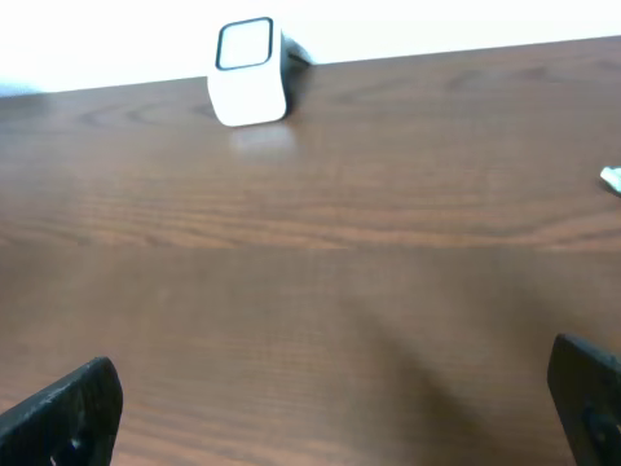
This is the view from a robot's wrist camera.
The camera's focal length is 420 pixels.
distance from camera to the spot at [423, 237]: 34.7 cm
depth reading for the spot at [356, 184]: 40.9 cm
the spot at [507, 391] distance from viewpoint: 25.1 cm
the spot at [369, 365] distance to camera: 28.1 cm
